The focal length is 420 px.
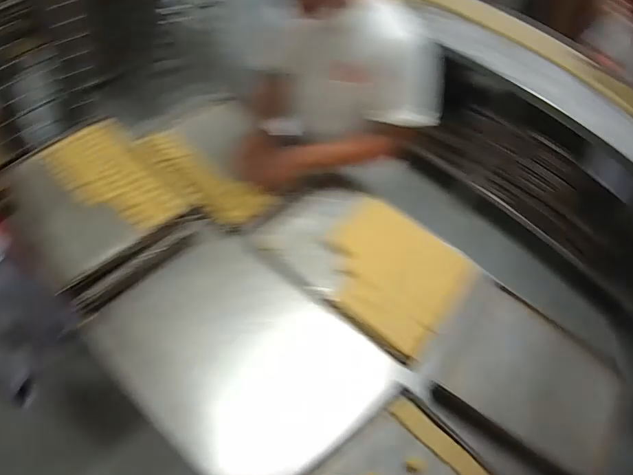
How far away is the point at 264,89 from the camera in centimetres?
121.9

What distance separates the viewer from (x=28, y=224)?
0.826 metres

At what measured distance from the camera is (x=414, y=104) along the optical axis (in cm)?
92.8

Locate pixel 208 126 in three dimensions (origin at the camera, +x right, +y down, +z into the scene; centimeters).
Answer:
(-30.4, -31.6, 115.0)

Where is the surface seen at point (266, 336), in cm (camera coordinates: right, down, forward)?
(-9.3, 18.9, 78.7)

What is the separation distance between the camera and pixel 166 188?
2.893 feet

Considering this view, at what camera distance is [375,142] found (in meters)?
1.067

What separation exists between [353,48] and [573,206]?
1535 millimetres

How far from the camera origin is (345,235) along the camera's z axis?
37.38 inches

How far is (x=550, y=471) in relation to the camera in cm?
58.7

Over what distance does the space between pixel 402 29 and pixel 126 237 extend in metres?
0.759

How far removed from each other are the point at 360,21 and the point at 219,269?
62.0 cm

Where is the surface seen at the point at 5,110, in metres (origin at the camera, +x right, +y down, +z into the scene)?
(-1.459, -0.590, 1.530)

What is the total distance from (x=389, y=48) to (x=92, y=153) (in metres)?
0.741

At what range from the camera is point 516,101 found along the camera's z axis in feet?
5.558

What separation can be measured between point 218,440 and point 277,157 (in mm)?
628

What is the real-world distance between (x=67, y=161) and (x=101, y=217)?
23.5 centimetres

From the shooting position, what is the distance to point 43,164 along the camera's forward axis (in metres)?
0.871
